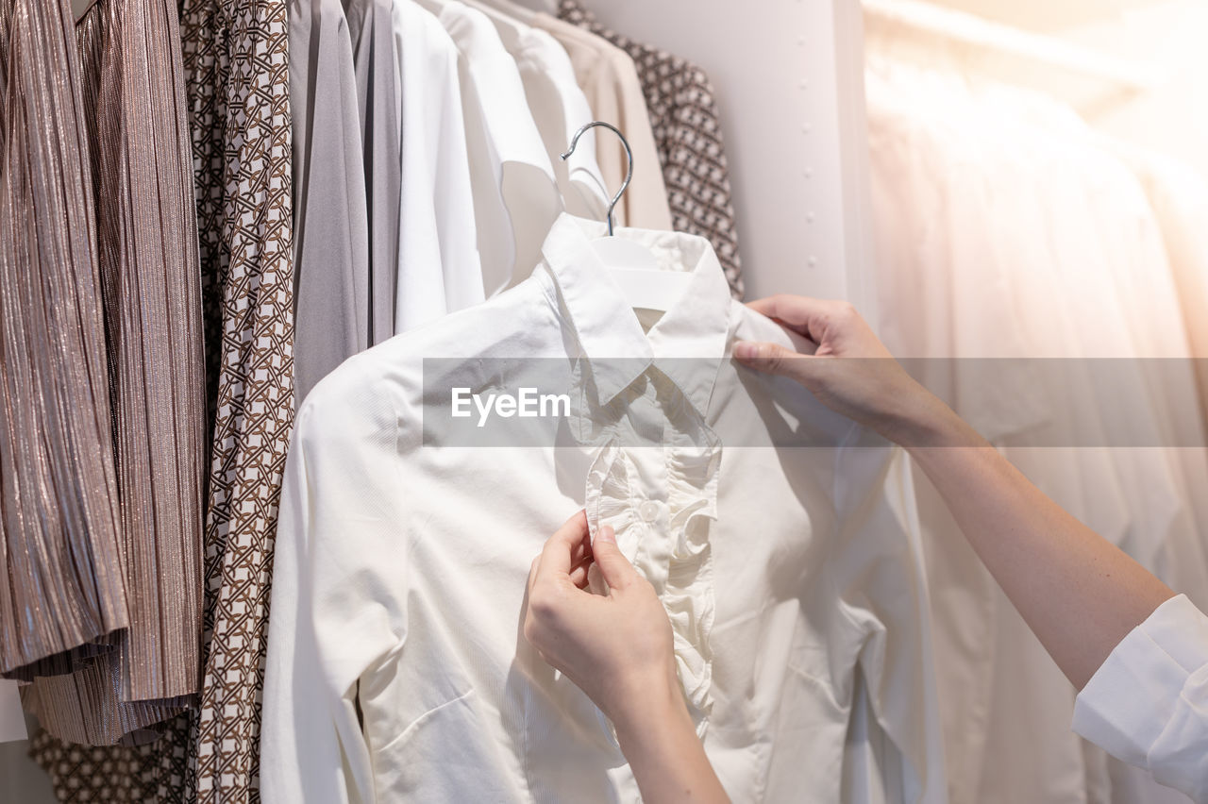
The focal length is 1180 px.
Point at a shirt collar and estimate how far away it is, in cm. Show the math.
Position in the image: (619, 320)
Edge pixels: (546, 238), (717, 366)
Size in the image = sqrt((717 - 546)^2 + (366 - 238)^2) = 214 px
Physical size ≈ 15.0 cm
Depth = focal length * physical size / size in the image = 1180 * 15.0 / 214 = 82.7 cm
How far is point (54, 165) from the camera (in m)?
0.700
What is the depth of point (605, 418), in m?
0.821
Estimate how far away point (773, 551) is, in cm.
87.7
